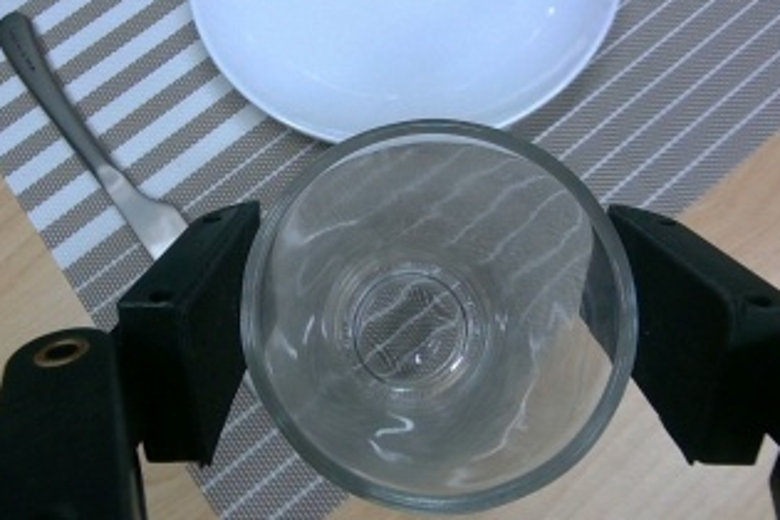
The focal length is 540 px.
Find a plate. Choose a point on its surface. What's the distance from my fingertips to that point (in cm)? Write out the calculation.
Where the fingertips would meet: at (427, 258), depth ≈ 11.4 cm
Plate: at (375, 26), depth ≈ 24.7 cm
Forward = object depth − fingertip depth = 24.7 − 11.4 = 13.3 cm
Right of the fingertips ≈ -1.3 cm
Down from the fingertips ≈ -9.8 cm
Straight-line distance = √(forward² + right² + down²) = √(13.3² + (-1.3)² + (-9.8)²) = 16.6 cm
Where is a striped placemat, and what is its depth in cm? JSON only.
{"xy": [761, 6], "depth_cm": 24.5}
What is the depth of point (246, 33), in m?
0.24
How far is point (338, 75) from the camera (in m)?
0.24
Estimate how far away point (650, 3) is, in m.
0.25
